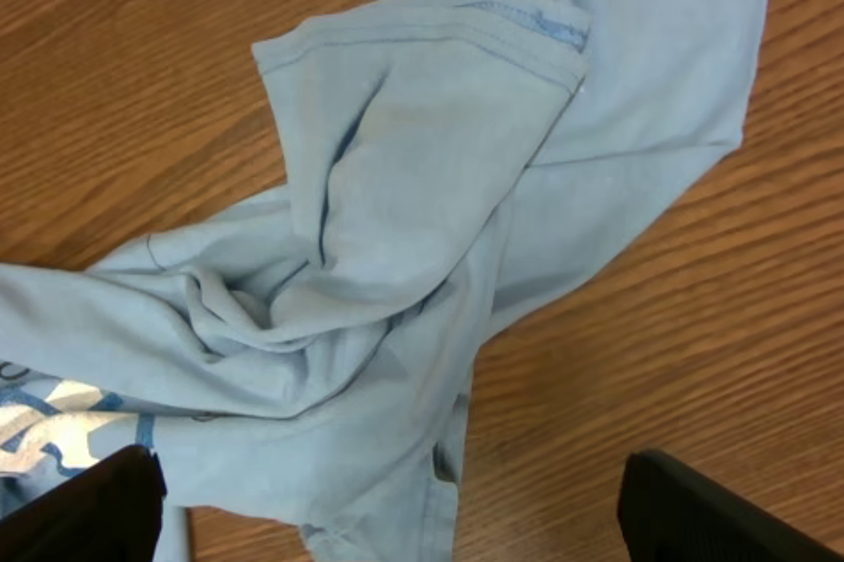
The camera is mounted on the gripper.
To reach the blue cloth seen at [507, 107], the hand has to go right.
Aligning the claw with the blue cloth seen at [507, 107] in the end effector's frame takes 54 mm to the right and 27 mm up.
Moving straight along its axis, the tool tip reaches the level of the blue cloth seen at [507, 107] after 208 mm.
